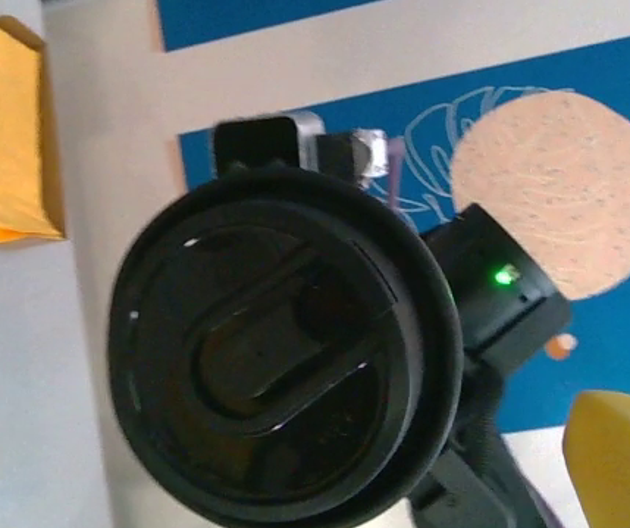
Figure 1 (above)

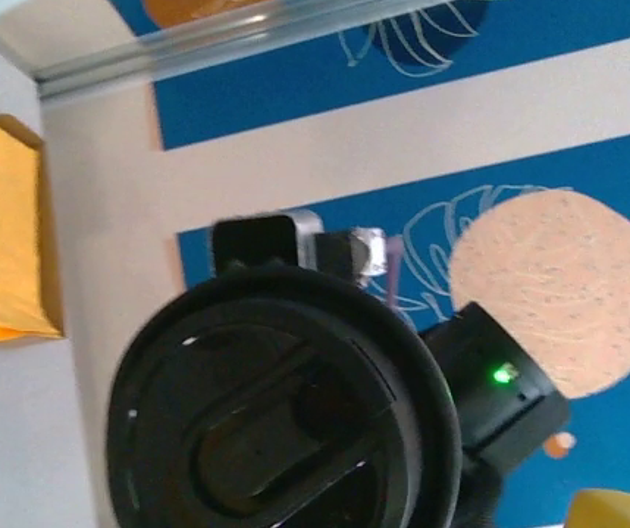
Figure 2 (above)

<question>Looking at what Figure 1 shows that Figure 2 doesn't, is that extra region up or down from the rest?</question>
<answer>Down</answer>
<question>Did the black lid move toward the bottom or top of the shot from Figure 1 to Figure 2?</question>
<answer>Bottom</answer>
